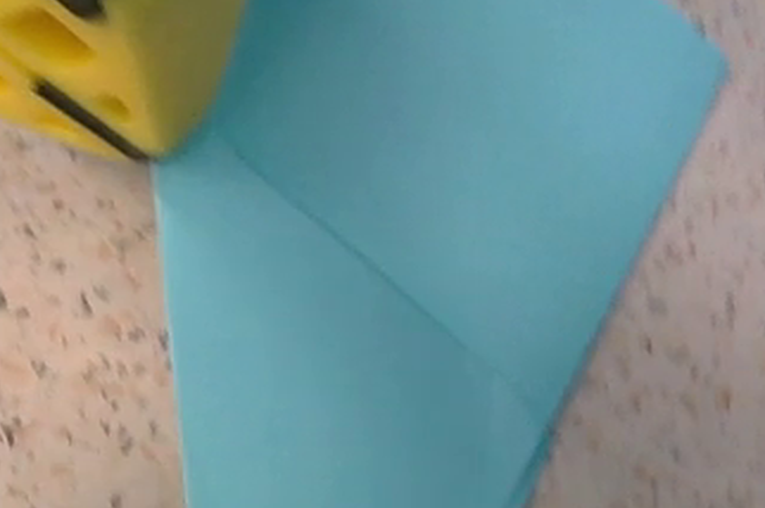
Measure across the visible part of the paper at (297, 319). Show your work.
Actual size ≈ 7.5 cm
Edges: (164, 256), (546, 437)
Size in the image = √((546 - 164)² + (437 - 256)²) = 423 px
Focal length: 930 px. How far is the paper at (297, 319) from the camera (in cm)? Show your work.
Distance from the camera = focal length · actual size / size in the image = 930 · 7.5 / 423 = 16.5 cm
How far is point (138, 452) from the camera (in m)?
0.153
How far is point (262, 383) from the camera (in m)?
0.161
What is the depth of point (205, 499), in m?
0.151
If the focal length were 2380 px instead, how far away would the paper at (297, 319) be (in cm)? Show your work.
Distance from the camera = focal length · actual size / size in the image = 2380 · 7.5 / 423 = 42.2 cm
